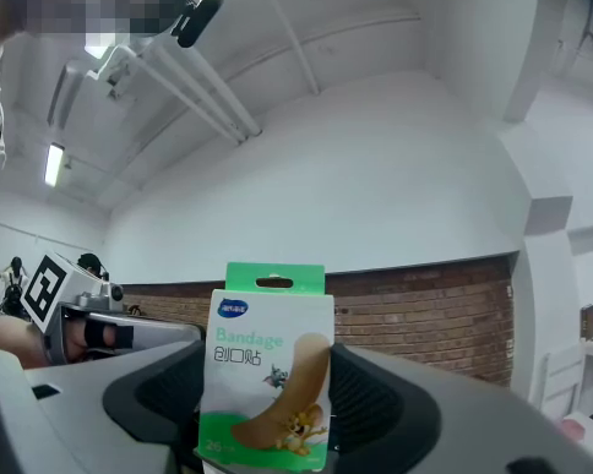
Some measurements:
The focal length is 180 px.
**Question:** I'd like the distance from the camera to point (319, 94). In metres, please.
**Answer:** 1.58 metres

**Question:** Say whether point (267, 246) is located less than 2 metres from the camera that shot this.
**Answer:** yes

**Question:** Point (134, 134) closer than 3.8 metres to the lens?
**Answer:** yes

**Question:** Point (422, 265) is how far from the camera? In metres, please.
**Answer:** 0.91 metres

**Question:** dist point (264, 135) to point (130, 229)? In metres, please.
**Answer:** 2.44 metres

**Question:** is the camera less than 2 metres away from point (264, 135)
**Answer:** yes

